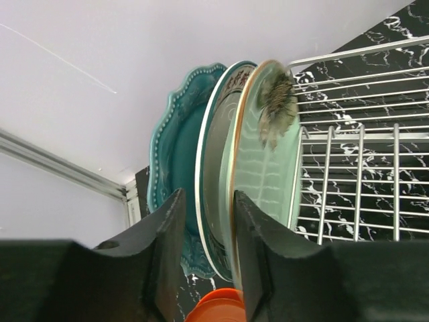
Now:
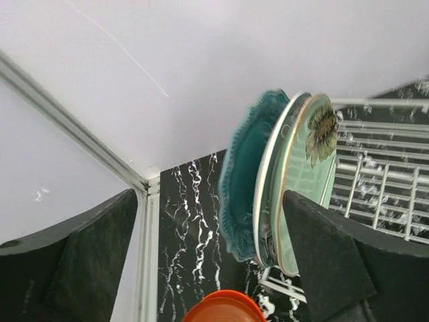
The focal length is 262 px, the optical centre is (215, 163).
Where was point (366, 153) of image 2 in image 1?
[343, 110]
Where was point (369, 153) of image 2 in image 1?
[347, 110]
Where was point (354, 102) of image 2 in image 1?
[322, 58]
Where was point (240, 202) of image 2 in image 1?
[190, 212]
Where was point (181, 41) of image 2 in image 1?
[109, 28]
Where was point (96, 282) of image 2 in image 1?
on the gripper
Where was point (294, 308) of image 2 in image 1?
hidden
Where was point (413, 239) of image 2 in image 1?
[407, 195]
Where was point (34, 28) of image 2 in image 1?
out of view
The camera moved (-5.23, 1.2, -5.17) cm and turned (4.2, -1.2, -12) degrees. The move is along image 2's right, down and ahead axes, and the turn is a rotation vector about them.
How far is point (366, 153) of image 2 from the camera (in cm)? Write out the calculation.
In image 1: (343, 110)
Lens distortion: small
With the camera's turn undone = (343, 110) rotated by (-4.2, 1.2, 12) degrees = (355, 157)
Shift in x = 355 - 366 = -11 px
Pixels from centre = 355 - 215 = 140 px
Depth = (focal length * move right - pixels from centre * move ahead) / shift = (262 * (-5.23) - 140 * (-5.17)) / (-11) = (-1370.26 - (-723.8)) / (-11) = -646.46 / (-11) = 58.8 cm
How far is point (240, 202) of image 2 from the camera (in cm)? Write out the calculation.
In image 1: (190, 212)
Lens distortion: small
With the camera's turn undone = (190, 212) rotated by (-4.2, 1.2, 12) degrees = (183, 226)
Shift in x = 183 - 240 = -57 px
Pixels from centre = 183 - 215 = -32 px
Depth = (focal length * move right - pixels from centre * move ahead) / shift = (262 * (-5.23) - (-32) * (-5.17)) / (-57) = (-1370.26 - 165.44) / (-57) = -1535.7 / (-57) = 26.9 cm
